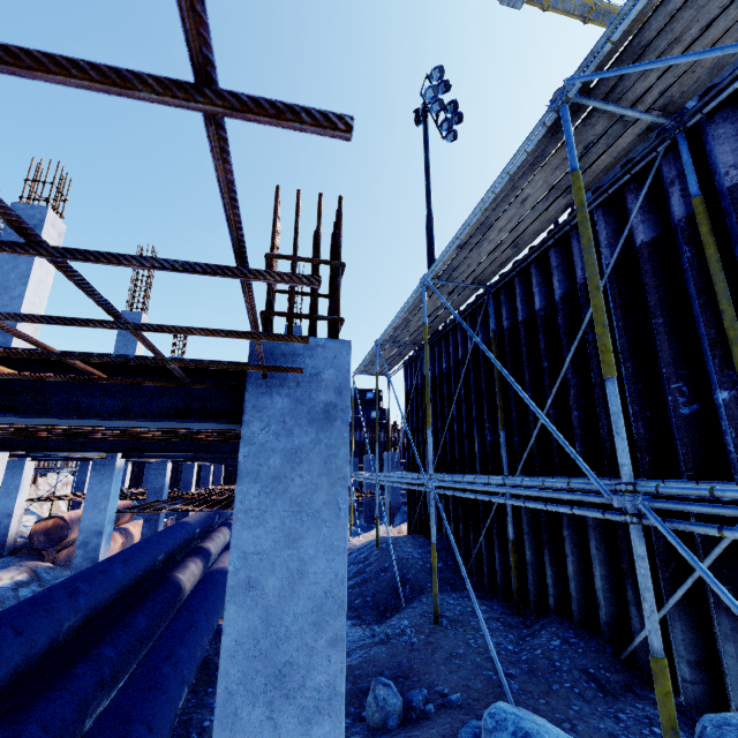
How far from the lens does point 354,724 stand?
13.7ft

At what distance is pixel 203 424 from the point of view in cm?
220

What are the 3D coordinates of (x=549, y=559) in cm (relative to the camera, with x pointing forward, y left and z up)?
(585, -286, -302)

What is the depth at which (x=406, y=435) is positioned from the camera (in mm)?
13102

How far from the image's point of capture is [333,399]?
2189 mm

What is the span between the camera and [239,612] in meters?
1.81

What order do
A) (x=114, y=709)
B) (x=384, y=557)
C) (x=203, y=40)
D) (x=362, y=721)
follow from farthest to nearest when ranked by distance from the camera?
(x=384, y=557)
(x=362, y=721)
(x=114, y=709)
(x=203, y=40)

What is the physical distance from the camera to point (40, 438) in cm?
611

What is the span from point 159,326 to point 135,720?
384 cm

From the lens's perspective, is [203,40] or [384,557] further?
[384,557]

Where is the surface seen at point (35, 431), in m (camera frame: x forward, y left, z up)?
(4.95, 4.48, -0.84)

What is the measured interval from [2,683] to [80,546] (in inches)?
330

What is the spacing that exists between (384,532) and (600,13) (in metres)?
61.9

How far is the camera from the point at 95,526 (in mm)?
10016

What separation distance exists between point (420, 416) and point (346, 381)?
9.88 metres

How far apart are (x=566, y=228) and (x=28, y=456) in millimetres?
14188

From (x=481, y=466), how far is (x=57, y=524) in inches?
674

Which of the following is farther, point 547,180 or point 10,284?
point 10,284

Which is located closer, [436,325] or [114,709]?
[114,709]

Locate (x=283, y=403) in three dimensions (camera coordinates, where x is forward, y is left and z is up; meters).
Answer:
(2.12, 0.49, -0.20)

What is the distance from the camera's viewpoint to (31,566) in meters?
12.4

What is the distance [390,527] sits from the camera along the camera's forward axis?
1342 cm

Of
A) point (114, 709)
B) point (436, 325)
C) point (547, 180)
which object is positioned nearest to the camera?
point (114, 709)
